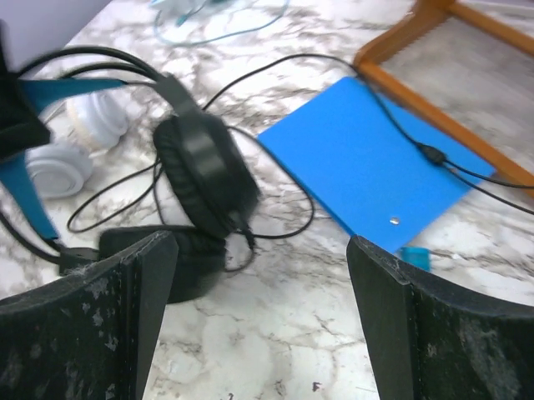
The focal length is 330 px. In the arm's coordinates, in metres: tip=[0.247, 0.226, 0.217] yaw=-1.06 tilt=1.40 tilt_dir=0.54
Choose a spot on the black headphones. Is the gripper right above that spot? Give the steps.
Black headphones: at (215, 189)
Spot straight below the gripper: (298, 323)
Offset right in the image ≈ -0.039 m
Offset up in the image ≈ 0.063 m
Image right, in the arm's axes = (cos(yaw), sin(yaw)) = (cos(-1.06), sin(-1.06)) = (0.489, -0.872)
Image up, in the arm's axes = (-sin(yaw), cos(yaw)) = (0.872, 0.489)
Move = offset right × image right + offset up × image up = -0.039 × (0.489, -0.872) + 0.063 × (0.872, 0.489) = (0.036, 0.065) m
Target = tip + move = (0.247, 0.226) + (0.036, 0.065) = (0.283, 0.291) m
Distance to move = √(0.036² + 0.065²) = 0.074 m
Lined up (within 0.02 m)? 0.074 ≥ 0.02, so no
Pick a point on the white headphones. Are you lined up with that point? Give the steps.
White headphones: at (60, 167)
Spot straight below the gripper: (298, 323)
Offset right in the image ≈ -0.276 m
Offset up in the image ≈ 0.179 m
Image right, in the arm's axes = (cos(yaw), sin(yaw)) = (cos(-1.06), sin(-1.06)) = (0.489, -0.872)
Image up, in the arm's axes = (-sin(yaw), cos(yaw)) = (0.872, 0.489)
Move = offset right × image right + offset up × image up = -0.276 × (0.489, -0.872) + 0.179 × (0.872, 0.489) = (0.021, 0.328) m
Target = tip + move = (0.247, 0.226) + (0.021, 0.328) = (0.268, 0.554) m
Distance to move = √(0.021² + 0.328²) = 0.329 m
Lined up (within 0.02 m)? 0.329 ≥ 0.02, so no
